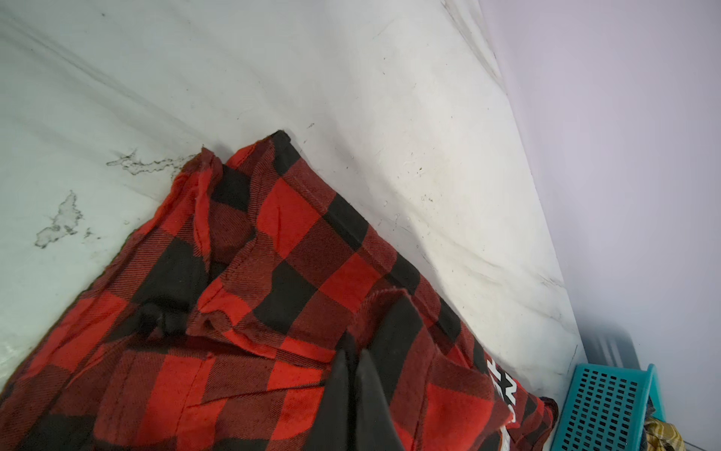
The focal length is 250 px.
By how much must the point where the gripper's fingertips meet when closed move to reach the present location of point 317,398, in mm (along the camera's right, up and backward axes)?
(-29, -75, -100)

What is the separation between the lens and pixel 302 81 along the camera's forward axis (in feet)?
0.660

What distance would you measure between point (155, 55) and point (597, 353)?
89.2cm

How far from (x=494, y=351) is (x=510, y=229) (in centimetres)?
16.6

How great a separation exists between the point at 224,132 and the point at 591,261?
613 mm

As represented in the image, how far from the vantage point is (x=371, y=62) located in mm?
237

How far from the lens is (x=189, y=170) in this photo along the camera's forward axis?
15.8cm

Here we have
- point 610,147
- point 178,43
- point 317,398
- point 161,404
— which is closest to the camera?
point 161,404

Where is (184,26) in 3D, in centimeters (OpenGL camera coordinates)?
(-10.8, 11.5, -15.9)

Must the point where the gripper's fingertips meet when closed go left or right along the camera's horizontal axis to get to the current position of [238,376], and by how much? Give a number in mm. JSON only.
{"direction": "left", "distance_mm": 77}

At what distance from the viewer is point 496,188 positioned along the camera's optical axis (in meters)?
0.357

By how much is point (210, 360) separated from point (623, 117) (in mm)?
507

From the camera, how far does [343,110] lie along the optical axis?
0.727 feet

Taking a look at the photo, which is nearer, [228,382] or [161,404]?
[161,404]

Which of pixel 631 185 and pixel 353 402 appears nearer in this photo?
pixel 353 402

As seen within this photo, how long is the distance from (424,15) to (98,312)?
1.191 feet

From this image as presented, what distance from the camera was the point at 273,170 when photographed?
170 millimetres

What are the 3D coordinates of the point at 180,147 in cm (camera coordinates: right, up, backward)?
(-11.0, 4.4, -15.9)

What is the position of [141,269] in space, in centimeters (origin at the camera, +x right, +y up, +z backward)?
(-12.0, -2.5, -14.2)

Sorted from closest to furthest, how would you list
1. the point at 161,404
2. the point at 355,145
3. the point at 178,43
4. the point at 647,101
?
the point at 161,404 → the point at 178,43 → the point at 355,145 → the point at 647,101

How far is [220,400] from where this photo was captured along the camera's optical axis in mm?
160

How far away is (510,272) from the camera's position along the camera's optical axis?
38.2 cm

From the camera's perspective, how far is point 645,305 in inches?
17.60

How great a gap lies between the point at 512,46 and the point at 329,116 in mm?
319

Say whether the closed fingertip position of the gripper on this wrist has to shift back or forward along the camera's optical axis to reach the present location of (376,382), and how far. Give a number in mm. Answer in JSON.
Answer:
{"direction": "back", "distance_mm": 18}

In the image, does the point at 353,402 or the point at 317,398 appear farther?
the point at 317,398

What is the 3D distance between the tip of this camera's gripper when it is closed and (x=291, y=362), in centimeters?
10.9
